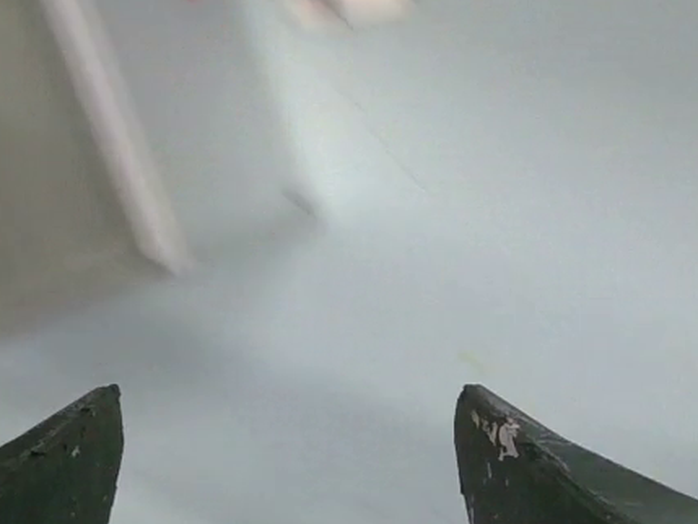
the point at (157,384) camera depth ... 15.8 in
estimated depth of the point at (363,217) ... 13.0 in
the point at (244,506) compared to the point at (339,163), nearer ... the point at (339,163)
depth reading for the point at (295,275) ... 13.8 in
